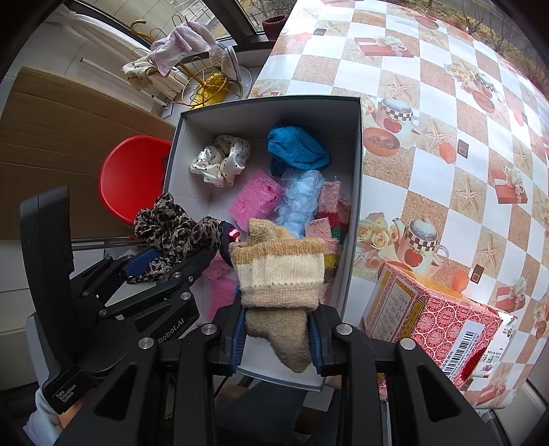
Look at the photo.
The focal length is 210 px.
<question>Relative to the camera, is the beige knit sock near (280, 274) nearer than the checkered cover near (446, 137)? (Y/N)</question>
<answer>Y.</answer>
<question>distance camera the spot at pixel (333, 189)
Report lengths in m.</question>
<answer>0.190</answer>
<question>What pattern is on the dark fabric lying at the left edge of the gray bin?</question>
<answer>An animal-print pattern</answer>
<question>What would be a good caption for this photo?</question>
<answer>A gripper holds a knitted item over a gray bin of colorful fabric pieces beside a table.</answer>
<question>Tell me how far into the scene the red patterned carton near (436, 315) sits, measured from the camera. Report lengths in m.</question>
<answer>0.093</answer>
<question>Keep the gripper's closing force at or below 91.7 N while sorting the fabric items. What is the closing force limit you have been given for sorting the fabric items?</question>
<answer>The closing force limit is 91.7 N.</answer>
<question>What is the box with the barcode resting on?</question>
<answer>It is resting on the tablecloth-covered table.</answer>
